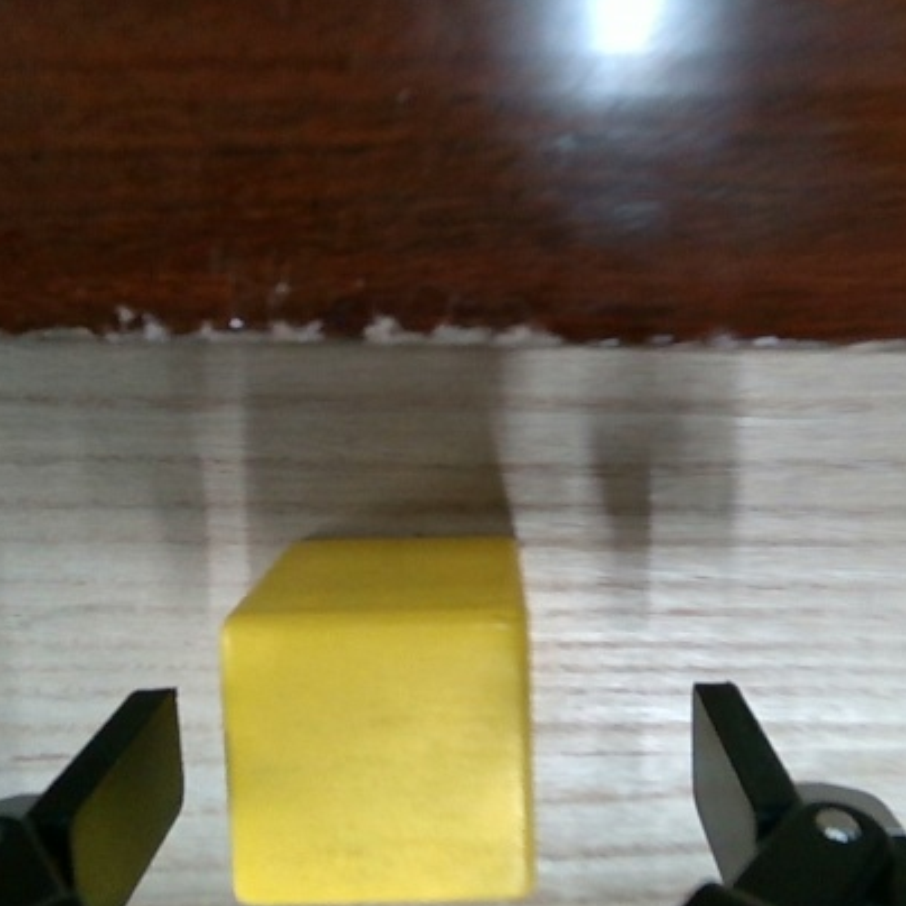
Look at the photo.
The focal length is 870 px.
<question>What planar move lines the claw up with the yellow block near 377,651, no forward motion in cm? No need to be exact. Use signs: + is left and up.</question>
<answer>[1, 2]</answer>
